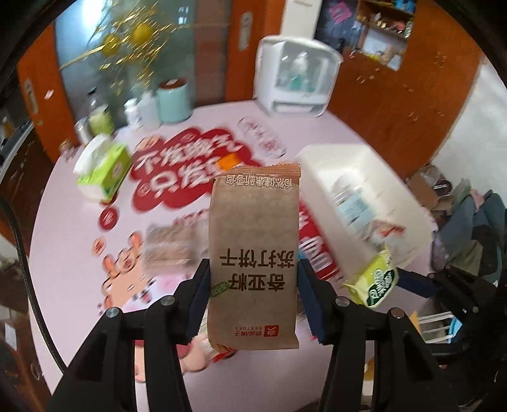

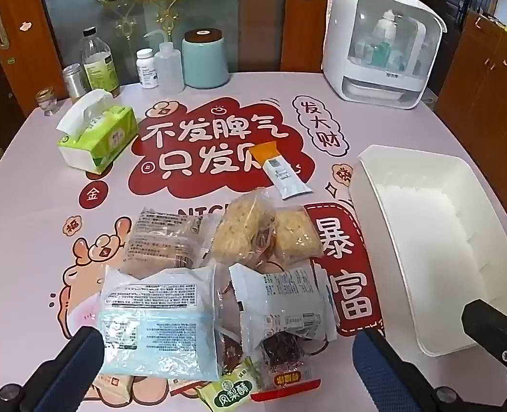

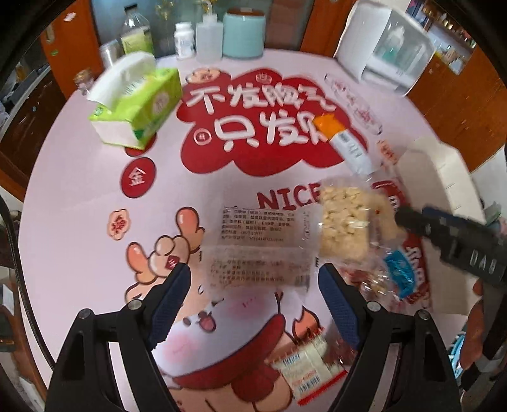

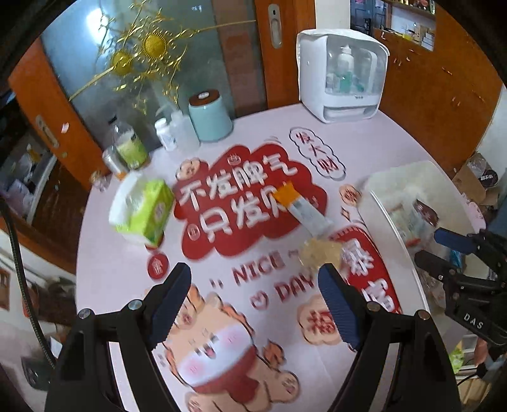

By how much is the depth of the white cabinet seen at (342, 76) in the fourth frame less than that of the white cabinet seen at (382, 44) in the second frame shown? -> 17.7 cm
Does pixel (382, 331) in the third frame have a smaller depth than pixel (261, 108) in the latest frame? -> Yes
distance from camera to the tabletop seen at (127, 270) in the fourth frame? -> About 36.8 cm
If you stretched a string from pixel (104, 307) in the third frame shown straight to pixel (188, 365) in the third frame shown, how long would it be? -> About 11.9 cm
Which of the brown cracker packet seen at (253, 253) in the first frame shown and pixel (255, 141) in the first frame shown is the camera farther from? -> Pixel (255, 141) in the first frame shown
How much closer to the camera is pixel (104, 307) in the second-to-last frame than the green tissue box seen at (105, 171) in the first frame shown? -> 17.1 cm
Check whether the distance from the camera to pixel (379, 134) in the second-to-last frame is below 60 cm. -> Yes
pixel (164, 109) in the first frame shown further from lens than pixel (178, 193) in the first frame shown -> Yes
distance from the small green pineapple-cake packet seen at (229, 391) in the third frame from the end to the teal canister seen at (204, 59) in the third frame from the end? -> About 65.1 cm
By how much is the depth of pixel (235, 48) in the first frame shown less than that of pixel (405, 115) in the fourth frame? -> 82.3 cm
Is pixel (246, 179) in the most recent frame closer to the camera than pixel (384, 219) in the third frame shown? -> No
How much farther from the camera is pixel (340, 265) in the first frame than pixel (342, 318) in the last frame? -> 26.1 cm
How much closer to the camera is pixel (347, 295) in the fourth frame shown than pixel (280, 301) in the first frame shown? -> 3.0 cm
